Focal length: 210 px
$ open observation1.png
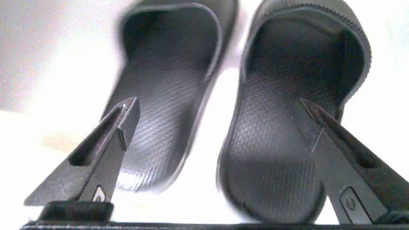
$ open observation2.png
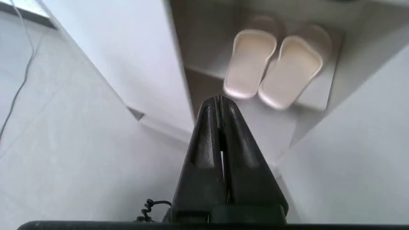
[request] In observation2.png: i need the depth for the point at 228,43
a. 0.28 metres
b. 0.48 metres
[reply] b. 0.48 metres
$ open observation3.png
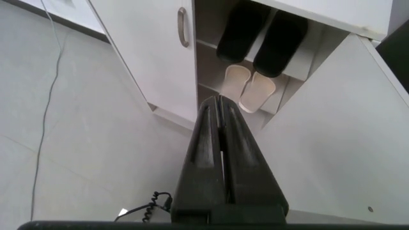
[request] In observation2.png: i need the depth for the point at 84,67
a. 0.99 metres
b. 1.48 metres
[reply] a. 0.99 metres
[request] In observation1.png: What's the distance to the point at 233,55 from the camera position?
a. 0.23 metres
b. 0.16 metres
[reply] a. 0.23 metres
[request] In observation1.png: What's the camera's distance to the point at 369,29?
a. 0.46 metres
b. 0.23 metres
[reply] b. 0.23 metres
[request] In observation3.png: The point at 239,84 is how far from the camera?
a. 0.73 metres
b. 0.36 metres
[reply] a. 0.73 metres
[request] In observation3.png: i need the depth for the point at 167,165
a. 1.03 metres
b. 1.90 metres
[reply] a. 1.03 metres
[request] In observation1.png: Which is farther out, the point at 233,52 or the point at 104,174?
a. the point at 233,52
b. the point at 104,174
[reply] a. the point at 233,52
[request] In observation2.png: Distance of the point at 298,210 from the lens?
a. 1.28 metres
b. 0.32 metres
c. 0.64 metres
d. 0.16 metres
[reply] c. 0.64 metres
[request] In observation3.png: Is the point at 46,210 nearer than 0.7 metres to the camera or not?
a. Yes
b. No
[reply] b. No
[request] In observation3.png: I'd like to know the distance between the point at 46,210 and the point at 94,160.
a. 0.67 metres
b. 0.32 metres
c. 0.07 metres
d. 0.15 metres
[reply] b. 0.32 metres
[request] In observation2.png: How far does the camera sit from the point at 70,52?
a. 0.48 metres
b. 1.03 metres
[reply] b. 1.03 metres
